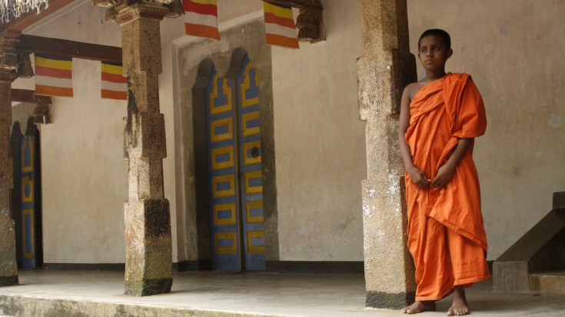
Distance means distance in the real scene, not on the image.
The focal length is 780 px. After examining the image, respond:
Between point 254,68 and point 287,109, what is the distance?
46.9 inches

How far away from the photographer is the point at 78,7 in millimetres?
15305

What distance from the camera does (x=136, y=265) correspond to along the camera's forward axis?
802 cm

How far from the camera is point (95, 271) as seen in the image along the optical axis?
47.5ft

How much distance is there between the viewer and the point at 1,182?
10.8 metres

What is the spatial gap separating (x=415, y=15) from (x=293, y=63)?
89.0 inches

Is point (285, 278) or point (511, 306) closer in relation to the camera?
point (511, 306)

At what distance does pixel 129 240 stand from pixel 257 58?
436 cm

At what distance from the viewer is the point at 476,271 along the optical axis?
507 cm

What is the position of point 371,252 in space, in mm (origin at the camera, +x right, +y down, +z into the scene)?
(651, 688, 5715)

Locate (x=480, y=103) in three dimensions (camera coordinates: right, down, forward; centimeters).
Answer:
(133, -37, 526)

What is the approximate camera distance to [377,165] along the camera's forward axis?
226 inches

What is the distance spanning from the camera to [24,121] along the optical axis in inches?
690

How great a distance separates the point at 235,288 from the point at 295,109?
3.38 m

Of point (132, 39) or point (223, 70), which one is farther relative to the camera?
point (223, 70)

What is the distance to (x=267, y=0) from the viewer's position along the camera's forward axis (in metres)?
10.1

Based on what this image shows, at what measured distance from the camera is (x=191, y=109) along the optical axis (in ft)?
41.4

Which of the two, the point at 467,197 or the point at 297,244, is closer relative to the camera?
the point at 467,197

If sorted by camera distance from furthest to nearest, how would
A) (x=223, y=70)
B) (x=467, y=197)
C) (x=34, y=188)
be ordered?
(x=34, y=188) > (x=223, y=70) > (x=467, y=197)

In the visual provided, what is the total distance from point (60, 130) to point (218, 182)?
208 inches

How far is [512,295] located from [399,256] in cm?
141

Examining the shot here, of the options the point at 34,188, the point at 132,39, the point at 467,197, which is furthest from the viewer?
the point at 34,188

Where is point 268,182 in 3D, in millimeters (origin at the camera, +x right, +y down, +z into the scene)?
(-203, 355, 11461)
